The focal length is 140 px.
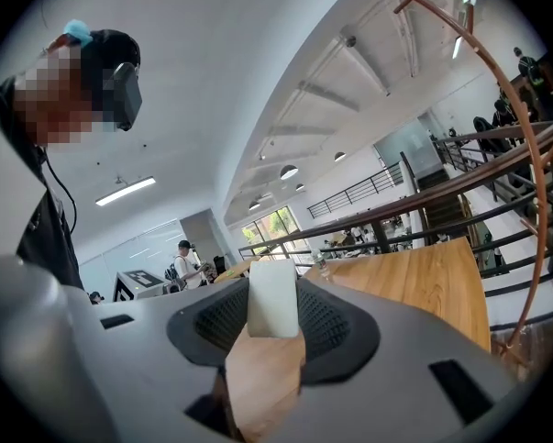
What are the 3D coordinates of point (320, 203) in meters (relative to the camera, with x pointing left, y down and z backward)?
(-2.280, -0.938, -6.939)

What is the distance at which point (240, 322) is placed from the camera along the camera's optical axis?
94mm

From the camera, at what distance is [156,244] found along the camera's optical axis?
263.5cm

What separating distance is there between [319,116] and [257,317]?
505.1 cm

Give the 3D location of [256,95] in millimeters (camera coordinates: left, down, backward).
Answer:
(178, -1120, -958)

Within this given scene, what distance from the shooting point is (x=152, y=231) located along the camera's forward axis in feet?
8.64

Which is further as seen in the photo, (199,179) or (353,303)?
(199,179)

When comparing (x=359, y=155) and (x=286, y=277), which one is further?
(x=359, y=155)

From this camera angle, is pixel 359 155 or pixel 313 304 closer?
pixel 313 304

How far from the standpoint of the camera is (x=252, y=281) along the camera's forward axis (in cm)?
10.4

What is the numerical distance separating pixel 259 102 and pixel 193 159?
2.59m

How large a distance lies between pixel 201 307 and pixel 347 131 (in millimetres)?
6318

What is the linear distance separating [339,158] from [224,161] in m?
4.50

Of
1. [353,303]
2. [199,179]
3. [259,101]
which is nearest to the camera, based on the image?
[353,303]

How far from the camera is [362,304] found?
0.06 metres

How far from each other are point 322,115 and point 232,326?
507.1 cm

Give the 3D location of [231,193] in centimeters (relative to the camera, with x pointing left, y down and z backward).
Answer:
(91.1, -55.4, -268.8)

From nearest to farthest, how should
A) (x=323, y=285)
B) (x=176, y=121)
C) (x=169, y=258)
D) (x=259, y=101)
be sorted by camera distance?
(x=323, y=285) → (x=259, y=101) → (x=176, y=121) → (x=169, y=258)

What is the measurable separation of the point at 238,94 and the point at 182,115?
4.281 ft

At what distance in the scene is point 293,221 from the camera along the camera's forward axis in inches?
273.93

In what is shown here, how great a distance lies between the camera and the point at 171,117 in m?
1.58

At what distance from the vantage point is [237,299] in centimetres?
9.3

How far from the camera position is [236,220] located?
221.96 inches
